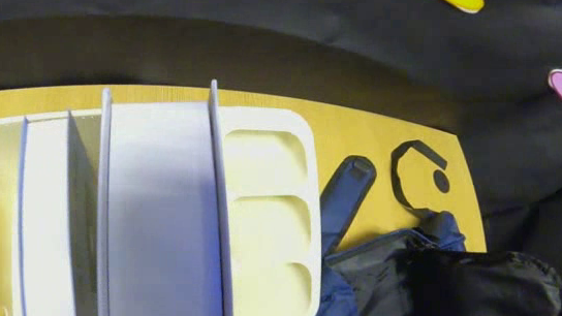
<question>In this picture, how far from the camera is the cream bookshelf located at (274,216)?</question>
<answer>About 26.2 cm</answer>
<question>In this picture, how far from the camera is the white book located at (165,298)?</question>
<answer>About 8.0 cm</answer>
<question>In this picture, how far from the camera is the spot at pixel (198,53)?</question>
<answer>About 41.9 cm</answer>
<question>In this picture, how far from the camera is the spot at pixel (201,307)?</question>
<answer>About 8.2 cm</answer>
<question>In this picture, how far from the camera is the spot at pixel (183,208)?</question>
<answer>About 9.5 cm</answer>
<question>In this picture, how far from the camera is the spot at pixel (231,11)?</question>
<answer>About 36.5 cm</answer>
